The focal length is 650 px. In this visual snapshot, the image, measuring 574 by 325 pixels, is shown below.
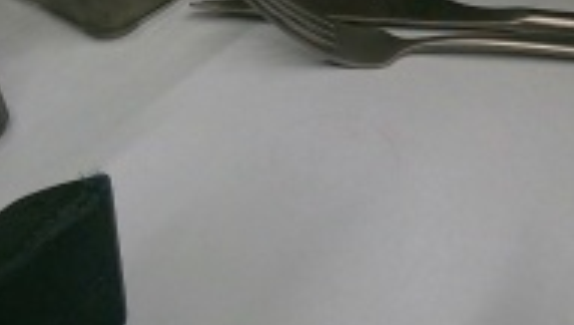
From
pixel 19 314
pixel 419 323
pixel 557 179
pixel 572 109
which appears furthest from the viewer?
pixel 572 109

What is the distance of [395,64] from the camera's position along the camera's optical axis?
234 millimetres

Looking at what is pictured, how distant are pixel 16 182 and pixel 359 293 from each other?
0.103 metres

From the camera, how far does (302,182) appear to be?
0.648 feet

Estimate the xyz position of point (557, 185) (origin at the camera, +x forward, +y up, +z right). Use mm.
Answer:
(196, -7, 85)

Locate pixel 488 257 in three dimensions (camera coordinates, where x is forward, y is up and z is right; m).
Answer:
(0.179, -0.027, 0.057)

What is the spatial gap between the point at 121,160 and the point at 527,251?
0.401 feet

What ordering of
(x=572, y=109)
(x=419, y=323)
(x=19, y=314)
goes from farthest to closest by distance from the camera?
(x=572, y=109), (x=419, y=323), (x=19, y=314)

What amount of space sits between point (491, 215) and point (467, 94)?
0.174 feet

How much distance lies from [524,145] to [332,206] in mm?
69

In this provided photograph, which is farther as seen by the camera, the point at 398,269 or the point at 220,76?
the point at 220,76

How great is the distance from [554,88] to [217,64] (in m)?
0.121

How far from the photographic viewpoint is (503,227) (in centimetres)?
18.6

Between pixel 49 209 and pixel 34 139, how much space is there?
0.138 meters

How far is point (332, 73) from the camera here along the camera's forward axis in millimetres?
230

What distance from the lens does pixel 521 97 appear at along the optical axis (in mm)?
223

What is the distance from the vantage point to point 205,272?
0.177 metres

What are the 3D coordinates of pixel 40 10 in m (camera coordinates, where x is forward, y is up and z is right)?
(0.250, 0.055, -0.088)

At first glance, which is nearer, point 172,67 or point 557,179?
point 557,179

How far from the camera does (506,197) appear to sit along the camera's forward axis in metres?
0.193

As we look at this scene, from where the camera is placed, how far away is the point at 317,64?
0.233 metres

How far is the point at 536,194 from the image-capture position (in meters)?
0.194
